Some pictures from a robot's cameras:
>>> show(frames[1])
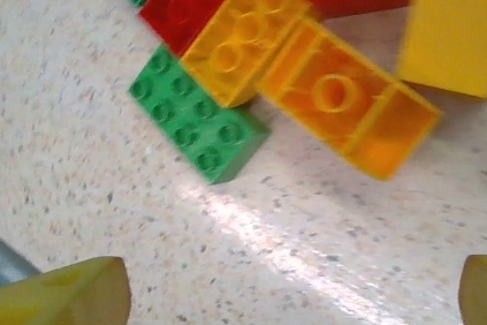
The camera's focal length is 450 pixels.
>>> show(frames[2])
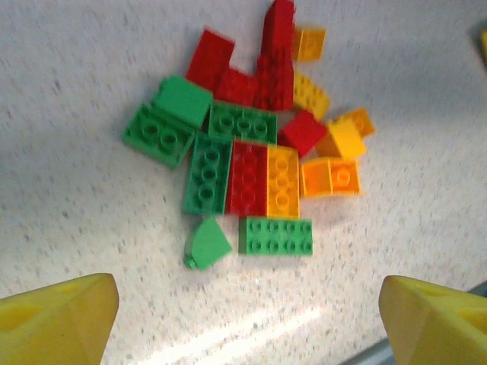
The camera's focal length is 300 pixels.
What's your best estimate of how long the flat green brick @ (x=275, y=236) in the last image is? 6.6cm
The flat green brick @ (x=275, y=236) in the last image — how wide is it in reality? 3.0cm
